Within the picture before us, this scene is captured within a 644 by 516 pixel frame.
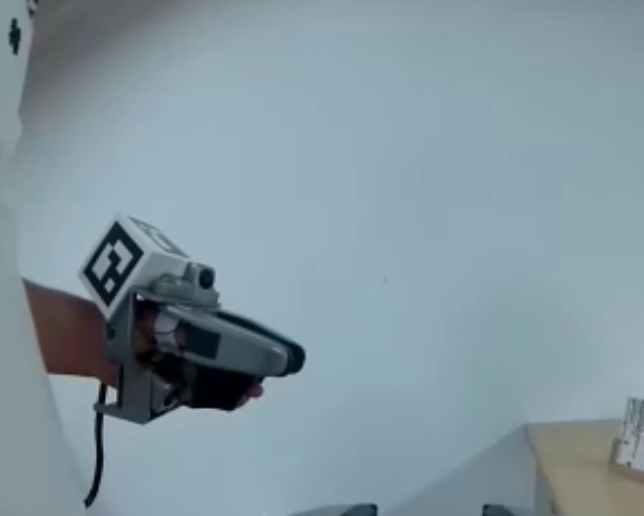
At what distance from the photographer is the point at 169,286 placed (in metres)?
0.303

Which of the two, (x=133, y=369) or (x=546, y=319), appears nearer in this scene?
(x=133, y=369)

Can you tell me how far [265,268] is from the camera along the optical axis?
3.182ft

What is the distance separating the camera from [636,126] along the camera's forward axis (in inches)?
23.79

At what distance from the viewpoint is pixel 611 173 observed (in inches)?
24.58

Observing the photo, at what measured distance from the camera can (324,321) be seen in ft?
2.922

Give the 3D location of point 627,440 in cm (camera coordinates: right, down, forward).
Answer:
(50.7, 29.3, 36.0)

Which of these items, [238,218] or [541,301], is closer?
[541,301]

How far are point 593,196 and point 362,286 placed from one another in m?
0.607

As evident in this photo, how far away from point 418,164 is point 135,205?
0.947m

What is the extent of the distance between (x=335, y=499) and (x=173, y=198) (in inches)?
41.31

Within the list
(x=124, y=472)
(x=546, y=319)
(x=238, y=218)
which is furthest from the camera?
(x=124, y=472)

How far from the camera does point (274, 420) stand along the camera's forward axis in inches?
36.99

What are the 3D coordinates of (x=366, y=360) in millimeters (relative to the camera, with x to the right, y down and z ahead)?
(108, 258, 837)

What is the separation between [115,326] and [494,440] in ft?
2.688

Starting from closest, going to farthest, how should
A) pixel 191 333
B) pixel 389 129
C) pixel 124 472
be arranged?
pixel 191 333 → pixel 389 129 → pixel 124 472

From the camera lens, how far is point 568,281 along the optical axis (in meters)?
0.647

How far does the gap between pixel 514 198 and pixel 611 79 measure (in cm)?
42.1

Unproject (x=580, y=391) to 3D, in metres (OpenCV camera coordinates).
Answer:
(0.606, 0.300, 0.605)

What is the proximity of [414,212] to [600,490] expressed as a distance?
714 millimetres

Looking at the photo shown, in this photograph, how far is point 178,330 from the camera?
0.280 metres

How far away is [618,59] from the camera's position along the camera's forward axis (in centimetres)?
63.3

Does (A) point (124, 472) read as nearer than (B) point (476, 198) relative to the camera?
No
